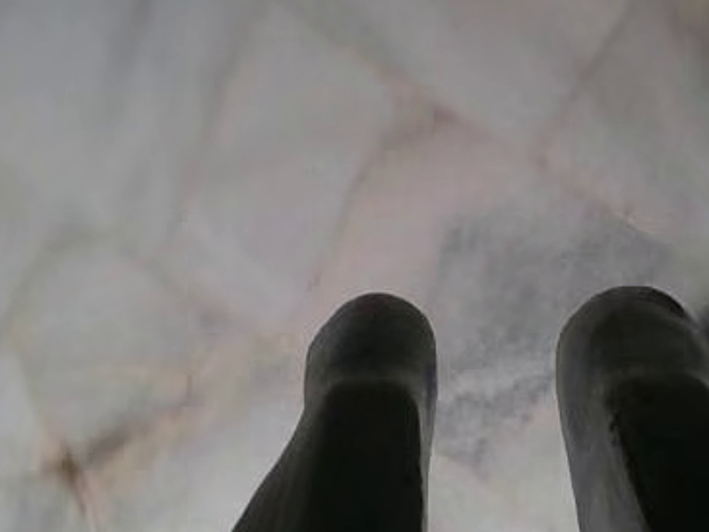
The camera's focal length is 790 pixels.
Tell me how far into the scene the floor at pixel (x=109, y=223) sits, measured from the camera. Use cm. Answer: It's roughly 72.3 centimeters from the lens.
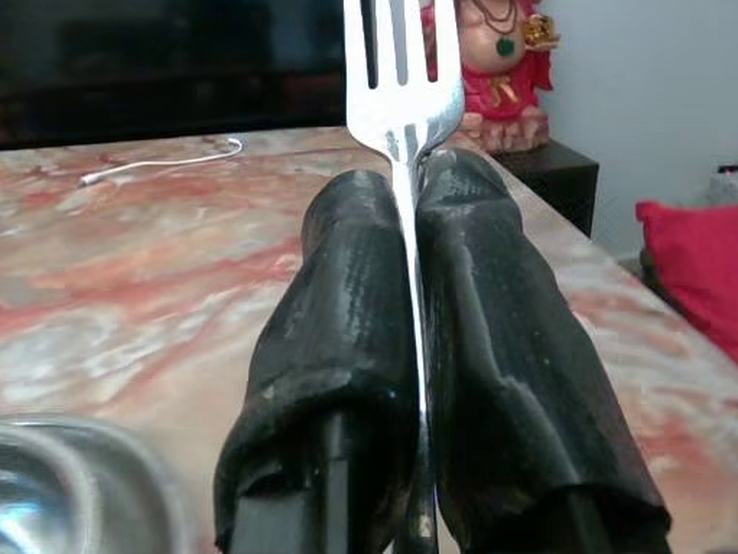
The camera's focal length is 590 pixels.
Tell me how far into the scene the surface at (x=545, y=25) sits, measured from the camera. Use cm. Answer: It's roughly 124.0 centimeters from the lens.
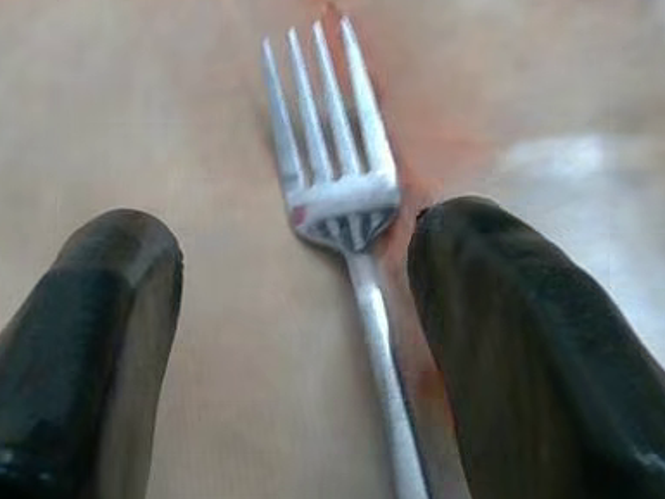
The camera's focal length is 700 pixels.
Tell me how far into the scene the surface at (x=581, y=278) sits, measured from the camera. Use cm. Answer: It's roughly 7.4 centimeters from the lens.
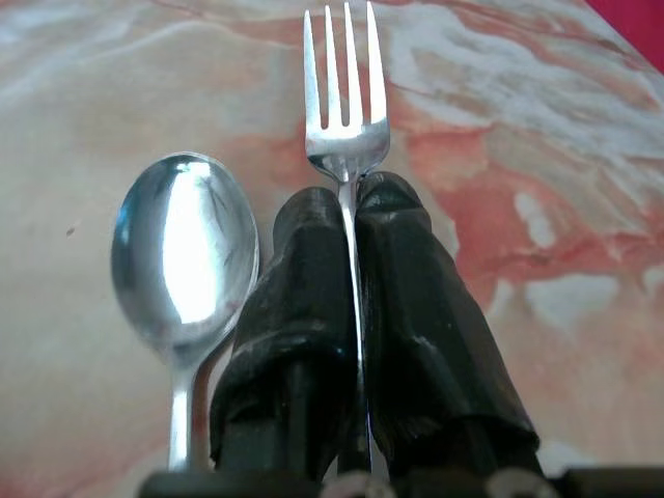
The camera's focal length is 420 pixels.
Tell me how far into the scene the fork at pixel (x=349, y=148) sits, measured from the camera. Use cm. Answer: It's roughly 12.7 centimeters from the lens.
